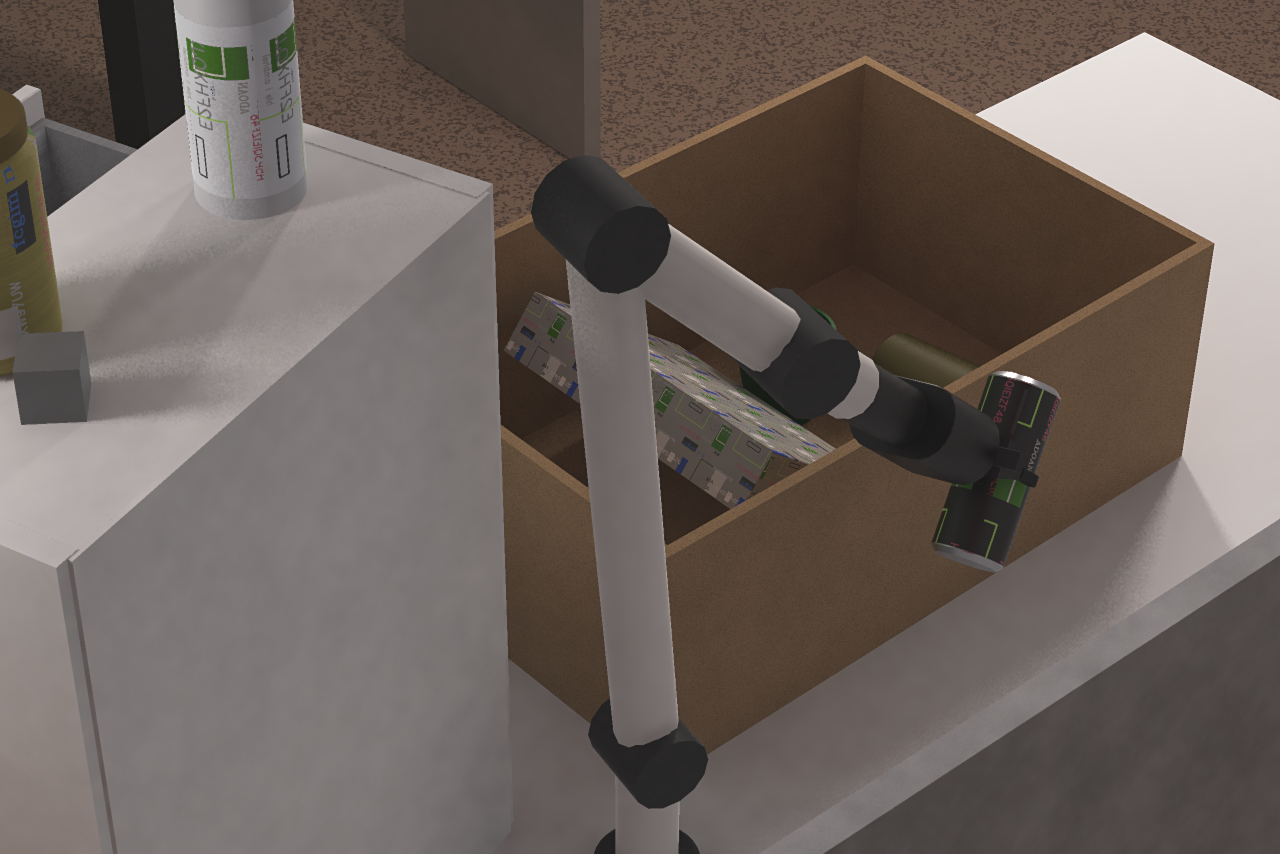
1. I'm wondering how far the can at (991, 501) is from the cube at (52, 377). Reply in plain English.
It comes to 0.70m.
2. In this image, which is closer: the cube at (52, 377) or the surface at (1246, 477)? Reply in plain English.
The cube at (52, 377), it seems.
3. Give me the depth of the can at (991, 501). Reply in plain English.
1.95m, roughly.
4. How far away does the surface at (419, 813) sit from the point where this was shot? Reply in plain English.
The camera is 1.93m from the surface at (419, 813).
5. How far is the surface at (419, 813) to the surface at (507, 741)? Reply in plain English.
0.12m
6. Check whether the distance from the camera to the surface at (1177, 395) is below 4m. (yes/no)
Yes
